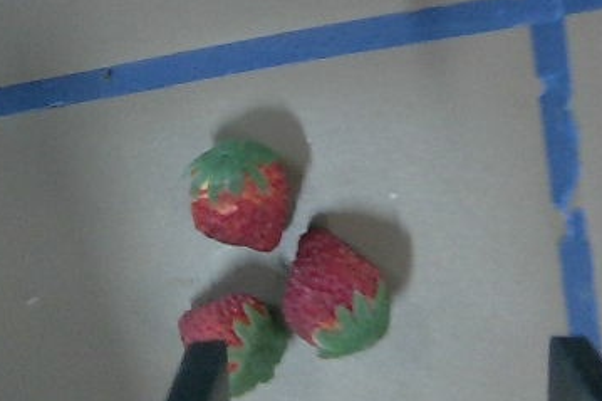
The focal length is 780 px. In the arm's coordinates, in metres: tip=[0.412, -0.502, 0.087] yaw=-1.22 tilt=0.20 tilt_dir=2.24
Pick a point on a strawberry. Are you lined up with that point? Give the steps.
Strawberry: at (334, 307)
Going straight down, the gripper lands at: (421, 233)
Gap right in the image ≈ -0.022 m
Gap up in the image ≈ -0.014 m
Image right, in the arm's axes = (cos(yaw), sin(yaw)) = (cos(-1.22), sin(-1.22)) = (0.344, -0.939)
Image up, in the arm's axes = (-sin(yaw), cos(yaw)) = (0.939, 0.344)
Move = gap right × image right + gap up × image up = -0.022 × (0.344, -0.939) + (-0.014) × (0.939, 0.344) = (-0.021, 0.016) m
Target = tip + move = (0.412, -0.502) + (-0.021, 0.016) = (0.391, -0.486) m
Distance to move = √((-0.021)² + 0.016²) = 0.026 m
Lined up (within 0.02 m)? 0.026 ≥ 0.02, so no
